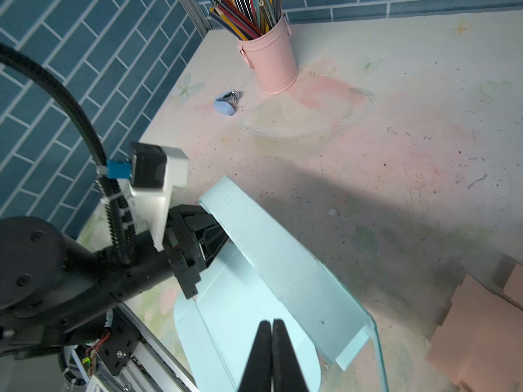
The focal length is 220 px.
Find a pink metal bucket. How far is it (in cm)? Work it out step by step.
Position in the image: (266, 52)
Edges: (263, 35), (291, 84)
Apparent size = sqrt((291 - 263)**2 + (84 - 35)**2) = 56 px
Physical size ~ 10.9 cm
Depth = focal length * physical size / apparent size = 220 * 10.9 / 56 = 42.8 cm
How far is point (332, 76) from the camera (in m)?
0.449
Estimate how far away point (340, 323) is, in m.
0.137
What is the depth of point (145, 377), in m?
0.365
